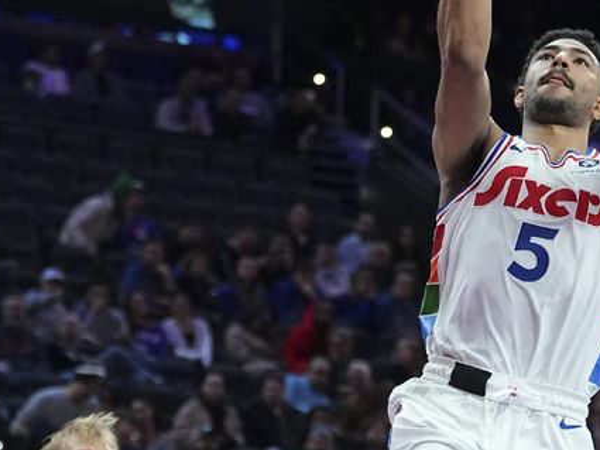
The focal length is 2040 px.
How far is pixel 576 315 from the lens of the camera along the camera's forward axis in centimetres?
561

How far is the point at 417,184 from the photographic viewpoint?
788 inches

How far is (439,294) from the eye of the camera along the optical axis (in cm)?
581

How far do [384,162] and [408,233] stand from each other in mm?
3416

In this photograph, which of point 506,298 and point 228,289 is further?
point 228,289

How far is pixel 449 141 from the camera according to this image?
5681 mm

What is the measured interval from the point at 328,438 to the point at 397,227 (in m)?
7.01

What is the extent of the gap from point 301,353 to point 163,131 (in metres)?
5.03

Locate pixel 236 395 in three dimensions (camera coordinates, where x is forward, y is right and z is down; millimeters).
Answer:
(13997, -434, 1170)

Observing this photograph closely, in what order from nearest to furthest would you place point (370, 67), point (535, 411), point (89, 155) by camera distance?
point (535, 411) < point (89, 155) < point (370, 67)

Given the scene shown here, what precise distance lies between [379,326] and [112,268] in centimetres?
208

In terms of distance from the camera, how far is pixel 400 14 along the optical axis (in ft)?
78.8

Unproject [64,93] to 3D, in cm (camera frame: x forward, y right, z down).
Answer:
(1982, -228, -127)

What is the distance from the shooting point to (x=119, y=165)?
59.9 ft

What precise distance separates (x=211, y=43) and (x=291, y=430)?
37.3 feet

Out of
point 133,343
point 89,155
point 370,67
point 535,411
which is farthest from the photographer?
point 370,67

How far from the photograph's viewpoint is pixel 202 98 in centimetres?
2021

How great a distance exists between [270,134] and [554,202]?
14722 millimetres

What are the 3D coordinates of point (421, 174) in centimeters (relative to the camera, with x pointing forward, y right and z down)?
(2021, 121, -50)

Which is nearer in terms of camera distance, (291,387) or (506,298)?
(506,298)

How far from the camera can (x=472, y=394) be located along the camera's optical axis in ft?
18.3

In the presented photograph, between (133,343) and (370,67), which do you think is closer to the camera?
(133,343)

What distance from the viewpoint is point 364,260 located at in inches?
654
